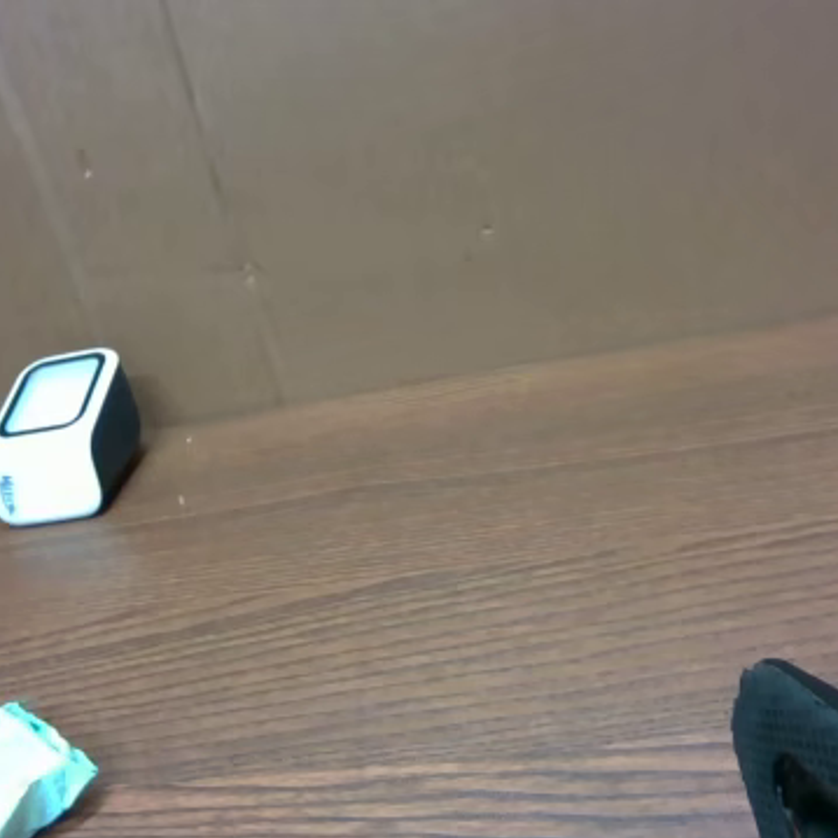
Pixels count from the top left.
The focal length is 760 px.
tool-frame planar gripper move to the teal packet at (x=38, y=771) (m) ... 0.137 left, 0.185 down
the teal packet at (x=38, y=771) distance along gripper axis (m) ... 0.144
